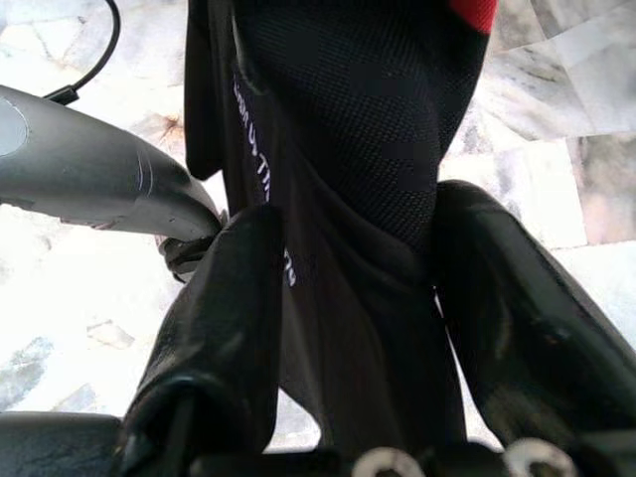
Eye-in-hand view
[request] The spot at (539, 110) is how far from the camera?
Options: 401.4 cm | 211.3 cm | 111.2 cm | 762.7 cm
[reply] 111.2 cm
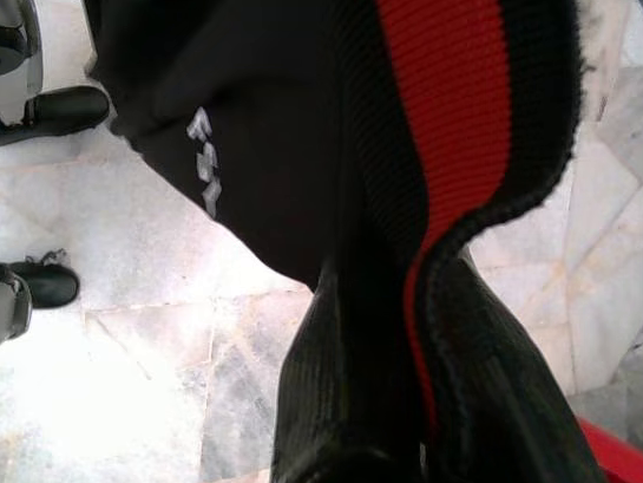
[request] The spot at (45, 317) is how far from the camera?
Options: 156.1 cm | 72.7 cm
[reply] 72.7 cm
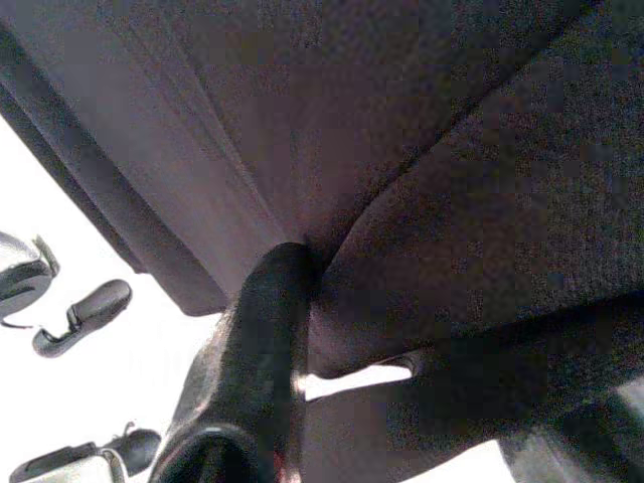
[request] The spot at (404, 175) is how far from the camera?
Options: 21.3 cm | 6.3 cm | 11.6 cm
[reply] 6.3 cm
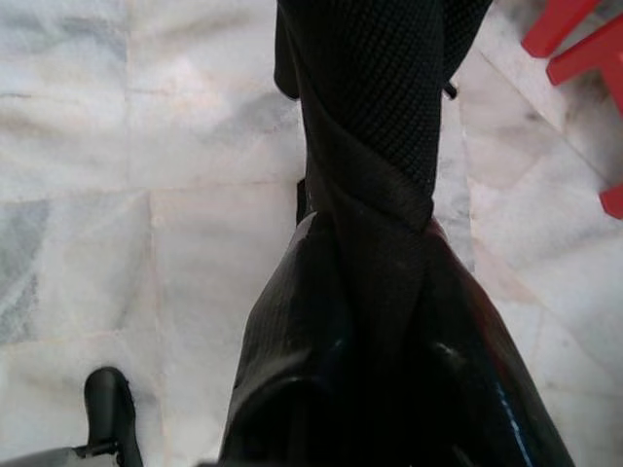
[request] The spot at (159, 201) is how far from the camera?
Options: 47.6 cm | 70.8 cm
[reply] 70.8 cm
